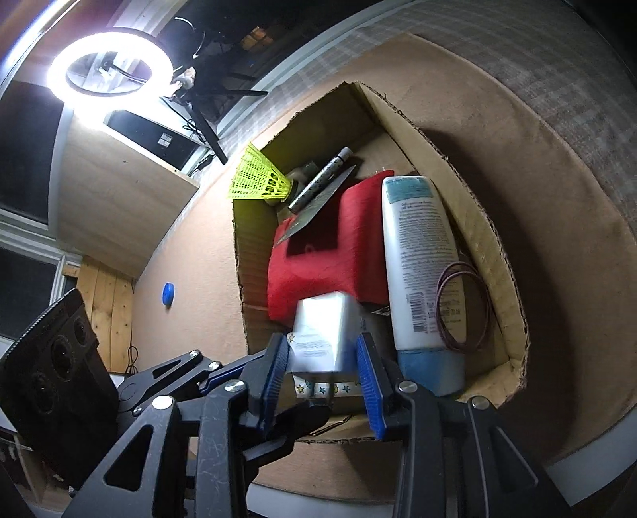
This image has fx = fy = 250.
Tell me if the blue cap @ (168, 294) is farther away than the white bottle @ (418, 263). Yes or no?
yes
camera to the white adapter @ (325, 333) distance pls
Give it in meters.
0.123 m
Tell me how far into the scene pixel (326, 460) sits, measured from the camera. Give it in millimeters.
181 mm
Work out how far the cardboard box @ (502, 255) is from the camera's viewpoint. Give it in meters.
0.088 m
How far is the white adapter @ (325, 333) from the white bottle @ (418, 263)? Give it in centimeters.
6.5 cm
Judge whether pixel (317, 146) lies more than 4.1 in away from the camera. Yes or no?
yes
